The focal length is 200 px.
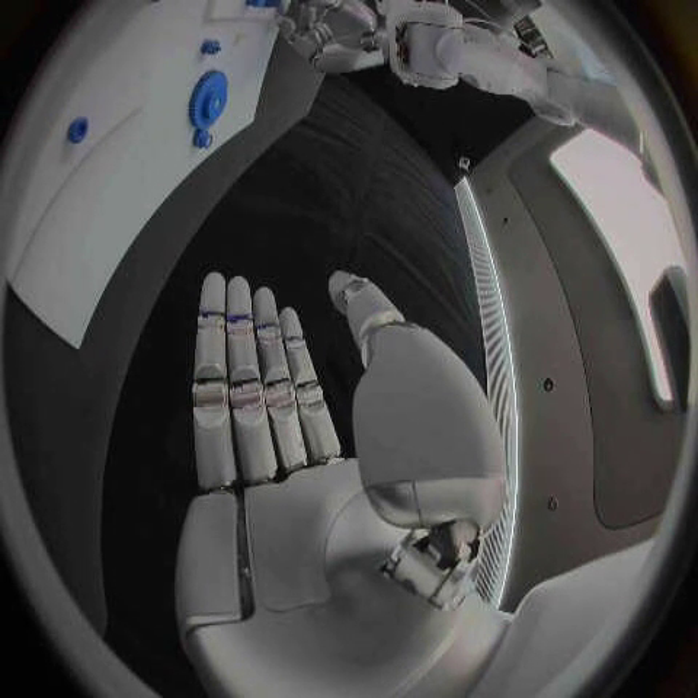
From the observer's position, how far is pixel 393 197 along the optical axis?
1.134 m

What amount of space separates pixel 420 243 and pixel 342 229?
2.234 feet

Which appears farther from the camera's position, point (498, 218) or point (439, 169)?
point (439, 169)

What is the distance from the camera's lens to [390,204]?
1.087 meters

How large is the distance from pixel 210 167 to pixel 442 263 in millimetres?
1506

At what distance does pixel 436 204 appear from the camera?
1.607 metres

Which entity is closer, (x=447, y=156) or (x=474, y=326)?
(x=474, y=326)

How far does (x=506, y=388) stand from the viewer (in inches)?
49.93

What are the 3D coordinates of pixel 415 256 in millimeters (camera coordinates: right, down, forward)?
(441, -448, 1106)

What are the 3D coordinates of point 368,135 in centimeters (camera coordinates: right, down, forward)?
(19.8, -136.2, 120.3)

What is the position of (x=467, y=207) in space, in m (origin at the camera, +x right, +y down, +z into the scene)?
(1.657, -1.504, 2.039)

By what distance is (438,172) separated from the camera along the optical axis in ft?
6.731

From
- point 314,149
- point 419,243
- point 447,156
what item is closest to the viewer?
point 314,149

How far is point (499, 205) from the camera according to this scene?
153.7 centimetres

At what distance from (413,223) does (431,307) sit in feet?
1.712

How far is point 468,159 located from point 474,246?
119.4 cm

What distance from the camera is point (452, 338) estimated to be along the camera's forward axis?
116.5cm

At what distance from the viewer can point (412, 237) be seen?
1.143 metres

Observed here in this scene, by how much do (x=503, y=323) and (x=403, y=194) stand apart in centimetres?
126.5

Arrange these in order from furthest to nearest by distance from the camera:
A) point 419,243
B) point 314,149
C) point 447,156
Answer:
point 447,156 > point 419,243 > point 314,149

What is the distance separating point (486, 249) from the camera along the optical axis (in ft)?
5.538

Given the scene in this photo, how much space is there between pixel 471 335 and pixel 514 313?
1.646ft
